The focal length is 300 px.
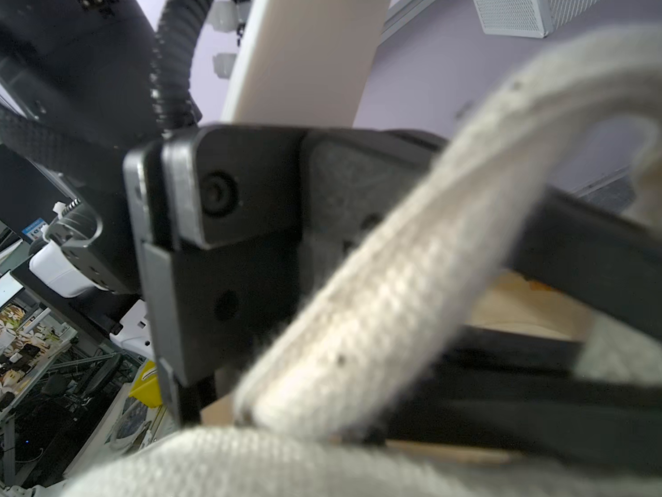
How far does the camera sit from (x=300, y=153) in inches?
2.45

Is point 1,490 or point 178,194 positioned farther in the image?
point 1,490

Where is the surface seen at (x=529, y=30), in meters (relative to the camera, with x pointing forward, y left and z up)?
(0.348, -0.219, 0.229)

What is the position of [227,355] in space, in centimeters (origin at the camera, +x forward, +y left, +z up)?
(6.6, 2.3, -2.2)

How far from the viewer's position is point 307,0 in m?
0.07

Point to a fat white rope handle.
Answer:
(405, 292)

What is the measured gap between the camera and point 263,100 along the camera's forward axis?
0.07 meters

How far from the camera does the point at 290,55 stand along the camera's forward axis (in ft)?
0.23

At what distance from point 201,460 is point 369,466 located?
2.7cm

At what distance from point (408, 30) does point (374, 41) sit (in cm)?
46.2

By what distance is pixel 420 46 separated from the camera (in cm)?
46.8

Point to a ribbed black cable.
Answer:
(171, 67)

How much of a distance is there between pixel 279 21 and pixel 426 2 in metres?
0.48

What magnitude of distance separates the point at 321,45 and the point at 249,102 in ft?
0.08

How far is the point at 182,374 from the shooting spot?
62 mm

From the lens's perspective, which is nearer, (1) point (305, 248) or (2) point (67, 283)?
(1) point (305, 248)

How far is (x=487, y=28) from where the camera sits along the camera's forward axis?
0.43 meters

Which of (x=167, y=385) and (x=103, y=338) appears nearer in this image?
(x=167, y=385)

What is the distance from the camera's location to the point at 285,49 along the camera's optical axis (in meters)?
0.07
